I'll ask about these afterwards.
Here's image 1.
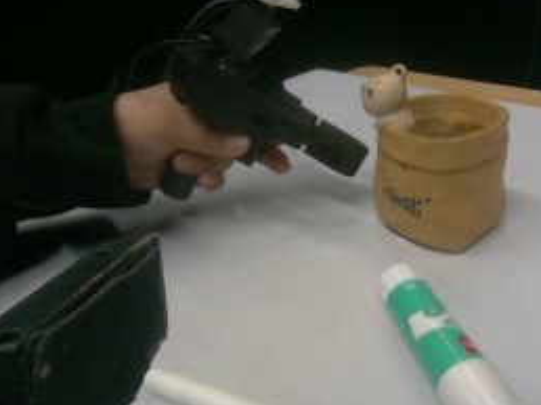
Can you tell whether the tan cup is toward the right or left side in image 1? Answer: right
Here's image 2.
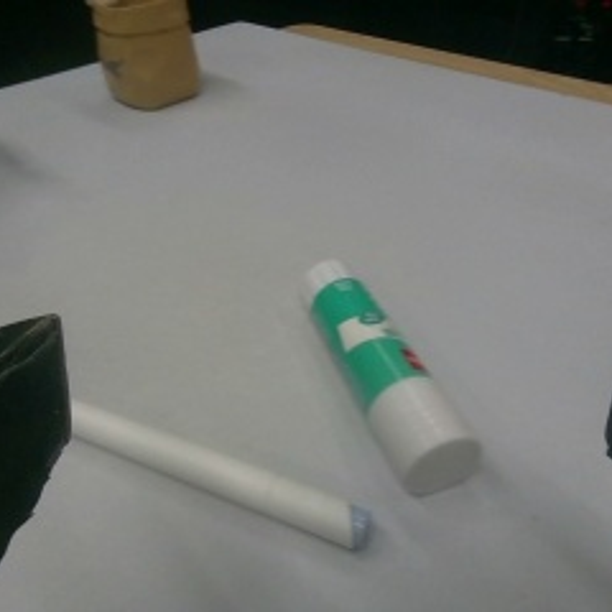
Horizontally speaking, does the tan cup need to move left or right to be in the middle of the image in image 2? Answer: right
